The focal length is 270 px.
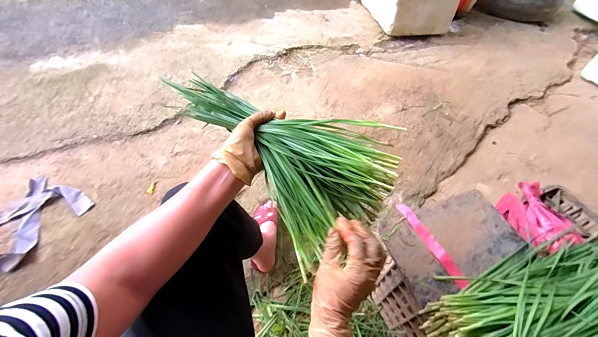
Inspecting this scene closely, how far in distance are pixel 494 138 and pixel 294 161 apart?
1052 millimetres

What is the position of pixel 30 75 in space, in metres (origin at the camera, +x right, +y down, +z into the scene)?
(-1.120, -0.387, 1.113)

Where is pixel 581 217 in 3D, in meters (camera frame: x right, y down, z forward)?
(0.625, 0.107, 0.589)

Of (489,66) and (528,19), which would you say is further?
(528,19)

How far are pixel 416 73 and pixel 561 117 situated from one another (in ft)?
2.04

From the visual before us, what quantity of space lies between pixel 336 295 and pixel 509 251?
410mm

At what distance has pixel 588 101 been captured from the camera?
3.897 feet

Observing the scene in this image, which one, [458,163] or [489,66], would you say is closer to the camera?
[458,163]

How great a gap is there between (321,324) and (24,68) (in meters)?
1.60

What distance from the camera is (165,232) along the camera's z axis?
0.32 meters

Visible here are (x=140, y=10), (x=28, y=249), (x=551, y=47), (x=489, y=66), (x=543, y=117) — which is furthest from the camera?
(x=140, y=10)

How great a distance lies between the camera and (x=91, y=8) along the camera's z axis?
1.54m

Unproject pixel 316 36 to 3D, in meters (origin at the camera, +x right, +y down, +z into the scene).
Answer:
(0.095, -0.701, 1.421)

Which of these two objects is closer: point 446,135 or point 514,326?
point 514,326

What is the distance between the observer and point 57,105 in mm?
1002

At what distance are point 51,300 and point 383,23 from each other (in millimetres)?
1626

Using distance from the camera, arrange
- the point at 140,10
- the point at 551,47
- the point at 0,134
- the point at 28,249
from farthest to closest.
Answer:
the point at 140,10, the point at 551,47, the point at 0,134, the point at 28,249

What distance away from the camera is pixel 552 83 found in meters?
1.25

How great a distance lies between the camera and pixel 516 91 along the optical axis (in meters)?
1.19

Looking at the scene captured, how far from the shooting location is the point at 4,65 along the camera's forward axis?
3.808ft

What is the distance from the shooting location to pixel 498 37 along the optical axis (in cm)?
141.9

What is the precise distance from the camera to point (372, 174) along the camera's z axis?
340 millimetres

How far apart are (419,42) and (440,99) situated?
0.47 meters
